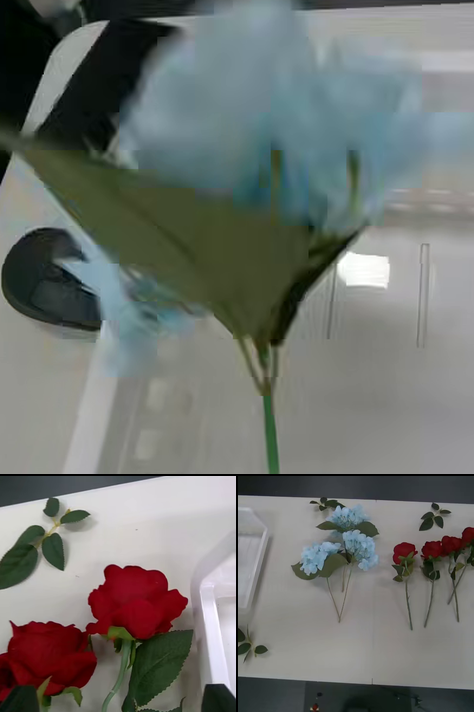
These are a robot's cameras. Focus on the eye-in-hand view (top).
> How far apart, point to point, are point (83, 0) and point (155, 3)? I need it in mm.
About 807 mm
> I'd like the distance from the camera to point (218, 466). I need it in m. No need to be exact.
About 0.28 m
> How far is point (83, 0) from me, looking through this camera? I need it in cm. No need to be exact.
About 87 cm
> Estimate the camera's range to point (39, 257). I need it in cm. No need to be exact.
About 35 cm
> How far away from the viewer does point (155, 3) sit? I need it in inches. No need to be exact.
About 63 in
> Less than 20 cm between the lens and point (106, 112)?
No
